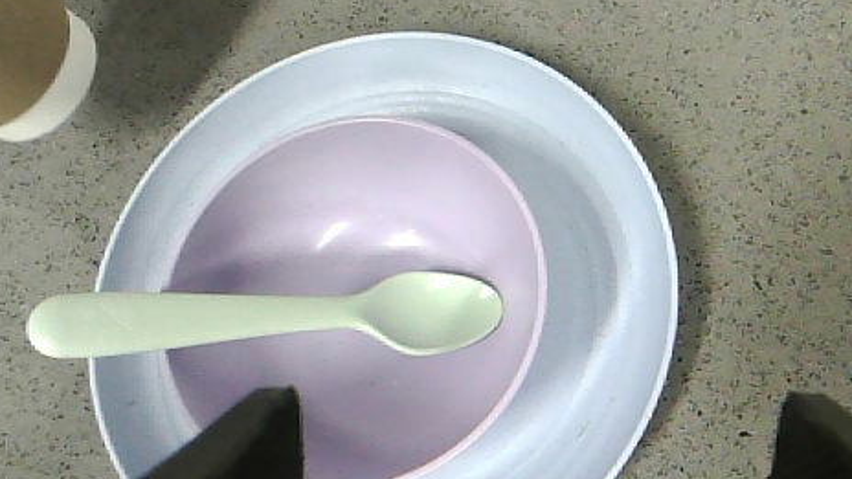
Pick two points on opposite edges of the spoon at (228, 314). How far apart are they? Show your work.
True span ≈ 15.1 cm
Opposite edges: (30, 315), (502, 313)
Span in pixels = √((502 − 30)² + (315 − 313)²) = 472 px
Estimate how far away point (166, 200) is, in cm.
35.8
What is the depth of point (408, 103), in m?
0.378
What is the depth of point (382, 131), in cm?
33.6
